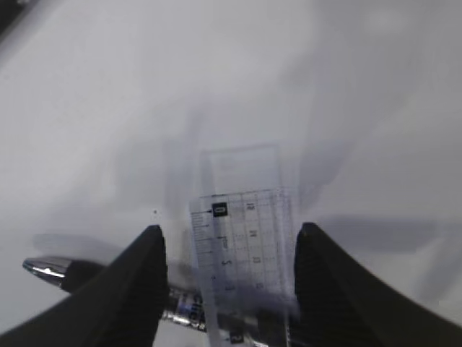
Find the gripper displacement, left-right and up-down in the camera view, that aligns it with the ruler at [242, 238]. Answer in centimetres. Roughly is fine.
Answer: right: 1, then down: 1
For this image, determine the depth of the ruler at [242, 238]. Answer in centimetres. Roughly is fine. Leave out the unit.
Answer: 14
